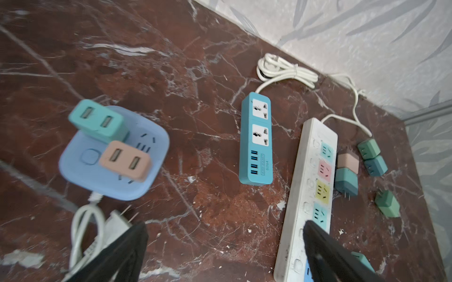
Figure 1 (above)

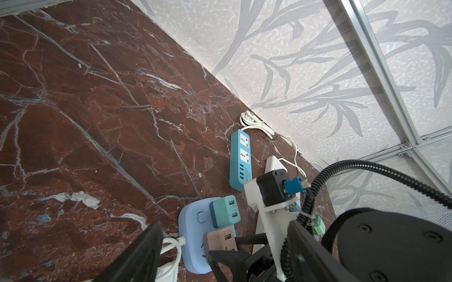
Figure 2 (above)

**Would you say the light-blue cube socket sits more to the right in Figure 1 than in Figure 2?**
yes

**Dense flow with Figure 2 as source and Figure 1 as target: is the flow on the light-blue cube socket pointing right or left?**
right

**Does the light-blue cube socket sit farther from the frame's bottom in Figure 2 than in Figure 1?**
no

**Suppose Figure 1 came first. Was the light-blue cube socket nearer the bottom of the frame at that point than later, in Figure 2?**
no

